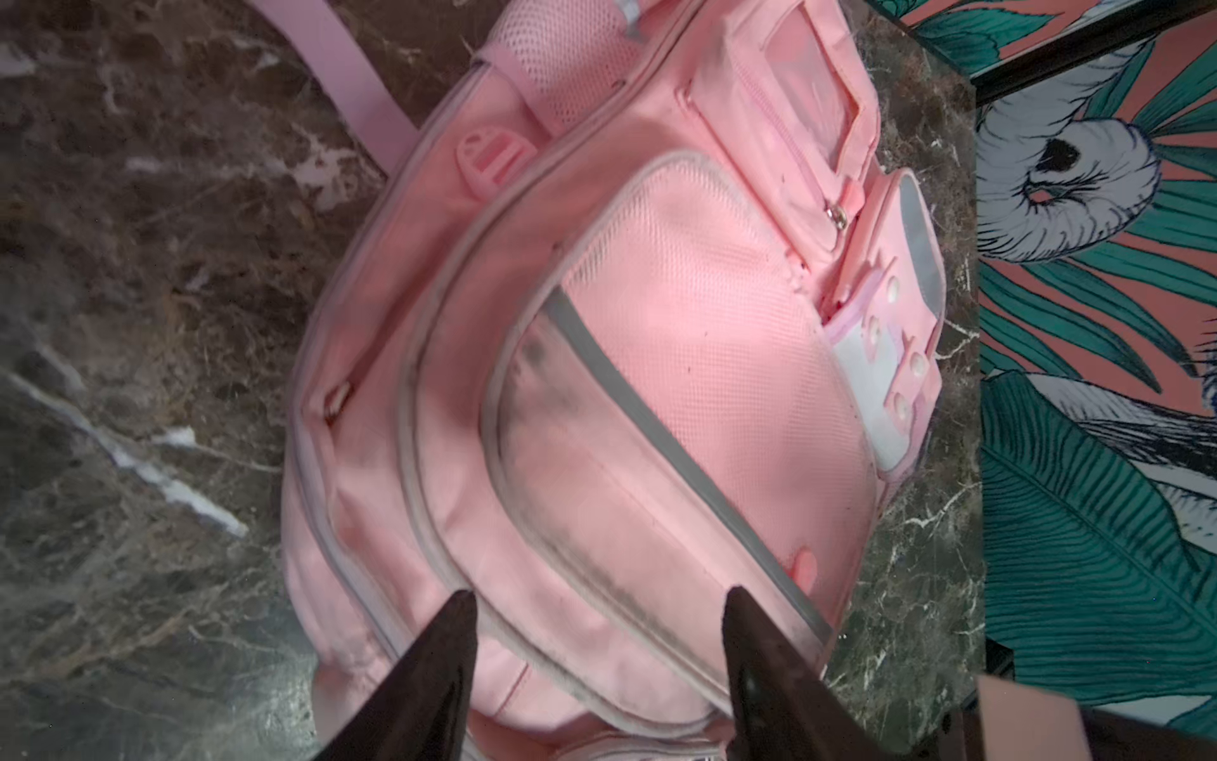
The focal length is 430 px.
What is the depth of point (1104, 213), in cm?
51.1
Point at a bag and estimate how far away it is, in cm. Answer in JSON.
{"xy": [615, 384], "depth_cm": 14.1}
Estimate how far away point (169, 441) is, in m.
0.159
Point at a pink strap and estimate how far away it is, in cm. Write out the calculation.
Position in the image: (361, 93)
Opposite edges: (321, 85), (362, 53)
Apparent size = √((362 − 321)² + (85 − 53)²) = 52 px
True size ≈ 2.2 cm
Depth = focal length × true size / apparent size = 430 × 2.2 / 52 = 18.2 cm
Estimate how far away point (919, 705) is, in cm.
45.2
